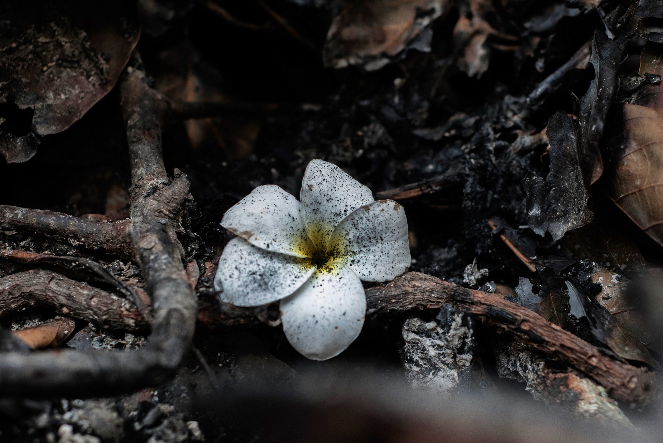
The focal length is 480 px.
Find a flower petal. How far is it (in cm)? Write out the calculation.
Position in the image: (258, 274)
Edge pixels: (217, 274), (311, 274)
Span in the image = 311 − 217 = 94 px
Actual span ≈ 3.2 cm
Distance from the camera = focal length × actual span / span in the image = 480 × 3.2 / 94 = 16.3 cm
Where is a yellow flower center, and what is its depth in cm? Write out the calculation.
Position in the image: (319, 250)
Edge pixels: (291, 243), (342, 255)
Span in the image = √((342 − 291)² + (255 − 243)²) = 52 px
Actual span ≈ 1.9 cm
Distance from the camera = focal length × actual span / span in the image = 480 × 1.9 / 52 = 17.5 cm
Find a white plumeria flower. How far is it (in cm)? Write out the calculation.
Position in the image: (313, 255)
Edge pixels: (222, 299), (403, 211)
Span in the image = √((403 − 222)² + (299 − 211)²) = 201 px
Actual span ≈ 7.1 cm
Distance from the camera = focal length × actual span / span in the image = 480 × 7.1 / 201 = 17.0 cm
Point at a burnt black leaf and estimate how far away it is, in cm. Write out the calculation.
Position in the image: (601, 93)
Edge pixels: (585, 182), (631, 2)
Span in the image = √((631 − 585)² + (182 − 2)²) = 186 px
Actual span ≈ 7.1 cm
Distance from the camera = focal length × actual span / span in the image = 480 × 7.1 / 186 = 18.3 cm
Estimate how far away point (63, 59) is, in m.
0.212
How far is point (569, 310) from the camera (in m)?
0.177
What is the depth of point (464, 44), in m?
0.264
